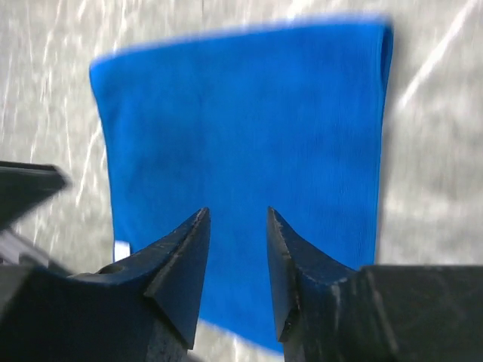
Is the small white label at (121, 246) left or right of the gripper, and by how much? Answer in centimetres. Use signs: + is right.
-15.7
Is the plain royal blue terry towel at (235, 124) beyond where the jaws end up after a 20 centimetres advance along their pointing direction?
No.
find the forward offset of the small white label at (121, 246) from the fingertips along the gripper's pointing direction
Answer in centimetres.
9.4
